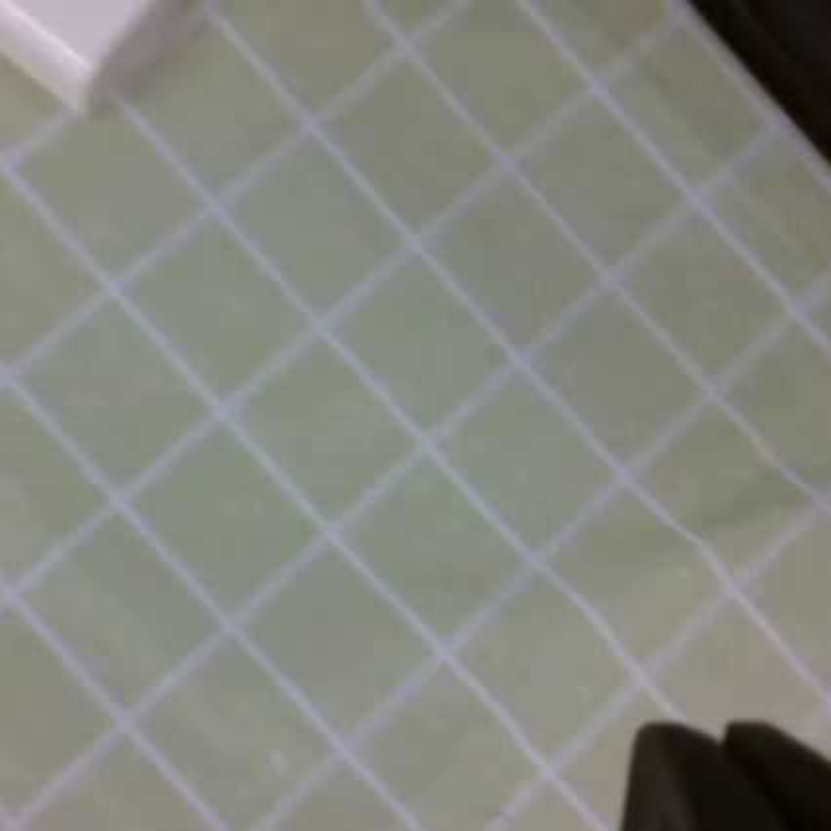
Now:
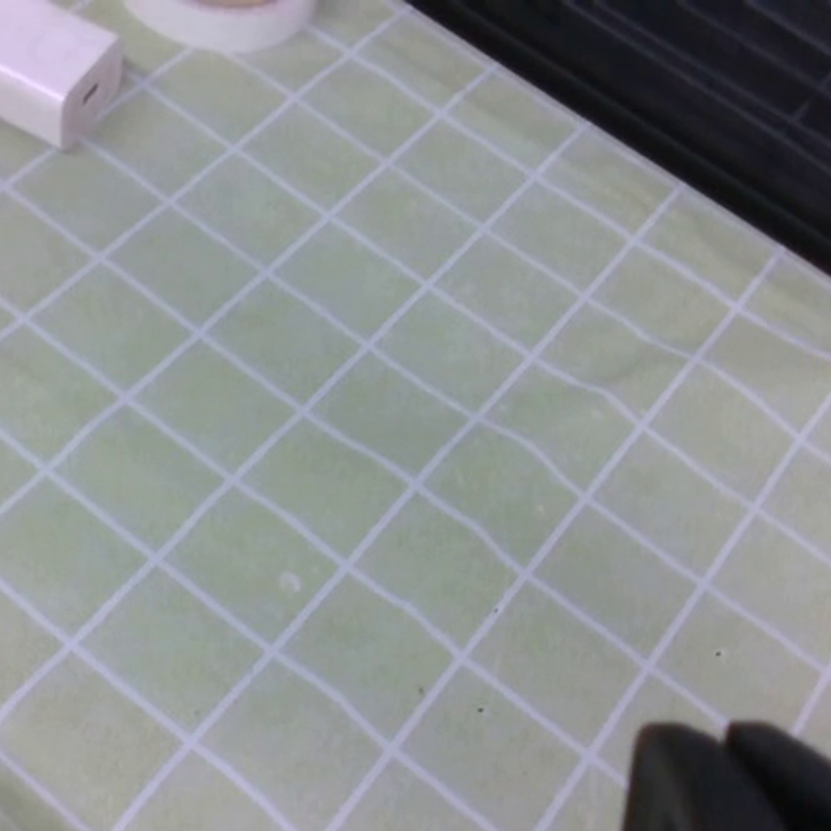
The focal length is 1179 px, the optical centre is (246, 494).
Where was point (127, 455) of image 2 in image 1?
[110, 581]
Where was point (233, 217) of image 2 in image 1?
[290, 237]
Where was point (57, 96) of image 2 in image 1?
[83, 62]
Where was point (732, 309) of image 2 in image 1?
out of view
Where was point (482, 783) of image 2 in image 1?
out of view
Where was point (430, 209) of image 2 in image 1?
[546, 243]
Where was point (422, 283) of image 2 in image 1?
[512, 357]
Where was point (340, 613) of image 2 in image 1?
[326, 807]
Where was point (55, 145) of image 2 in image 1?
[76, 110]
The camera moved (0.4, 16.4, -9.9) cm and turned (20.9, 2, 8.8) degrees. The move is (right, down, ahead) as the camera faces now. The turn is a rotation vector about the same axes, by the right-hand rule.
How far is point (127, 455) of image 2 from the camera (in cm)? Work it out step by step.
Match in image 1: (110, 581)
Lens distortion: small
Without the rotation = (110, 581) rotated by (-20.9, -2, -8.8) degrees = (104, 1073)
Disparity in y = 1073 - 455 = 618 px
Pixels from centre = 1073 - 494 = 579 px
Depth = (focal length * move down - pixels from centre * move ahead) / disparity = (1179 * 16.4 - 579 * (-9.9)) / 618 = (19335.6 - (-5732.1)) / 618 = 25067.7 / 618 = 40.6 cm
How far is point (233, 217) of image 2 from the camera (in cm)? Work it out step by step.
Match in image 1: (290, 237)
Lens distortion: small
Without the rotation = (290, 237) rotated by (-20.9, -2, -8.8) degrees = (242, 670)
Disparity in y = 670 - 217 = 453 px
Pixels from centre = 670 - 494 = 176 px
Depth = (focal length * move down - pixels from centre * move ahead) / disparity = (1179 * 16.4 - 176 * (-9.9)) / 453 = (19335.6 - (-1742.4)) / 453 = 21078 / 453 = 46.5 cm
